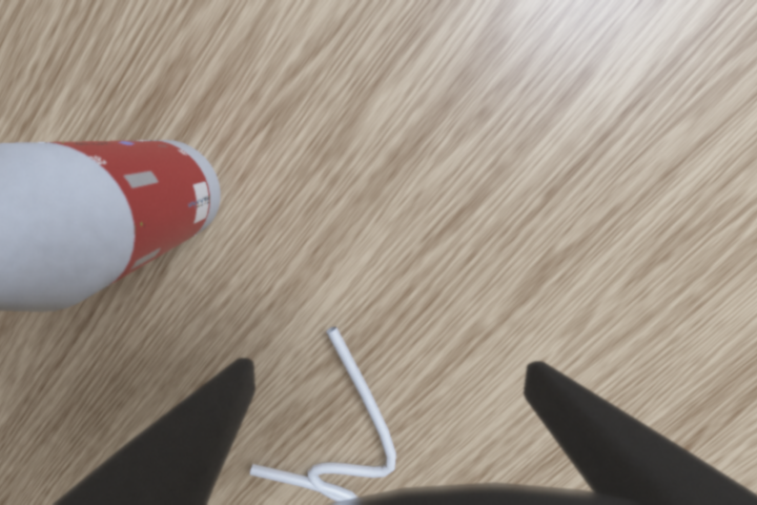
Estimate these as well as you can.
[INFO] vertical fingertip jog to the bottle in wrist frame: up: 38mm
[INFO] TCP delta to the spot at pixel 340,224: left: 17mm / up: 17mm / forward: 124mm
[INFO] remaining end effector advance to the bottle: 13mm
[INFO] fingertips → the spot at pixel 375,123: 141mm
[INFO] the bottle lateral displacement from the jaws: left: 92mm
